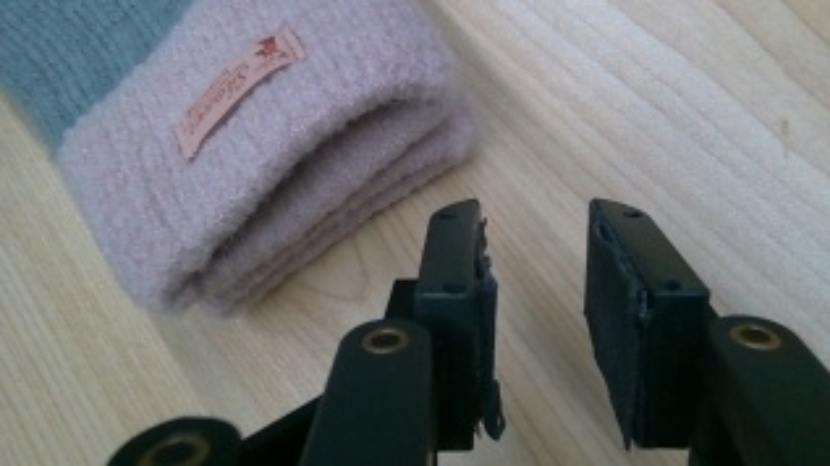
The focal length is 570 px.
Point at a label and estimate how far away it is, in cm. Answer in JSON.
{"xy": [276, 51], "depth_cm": 11.4}
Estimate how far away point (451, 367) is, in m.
0.075
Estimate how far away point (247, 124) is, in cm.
10.9
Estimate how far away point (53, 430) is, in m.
0.138
